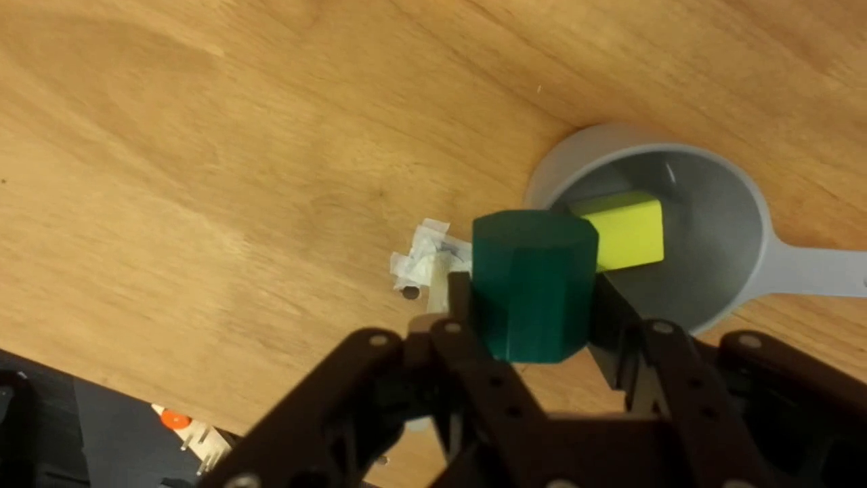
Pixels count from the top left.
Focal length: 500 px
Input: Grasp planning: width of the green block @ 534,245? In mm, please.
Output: Looks like 36 mm.
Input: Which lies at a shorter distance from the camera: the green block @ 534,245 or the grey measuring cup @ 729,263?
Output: Pretty sure it's the green block.
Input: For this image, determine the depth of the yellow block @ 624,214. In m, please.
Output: About 0.188 m.
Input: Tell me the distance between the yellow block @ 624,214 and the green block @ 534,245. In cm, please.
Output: They're about 6.6 cm apart.
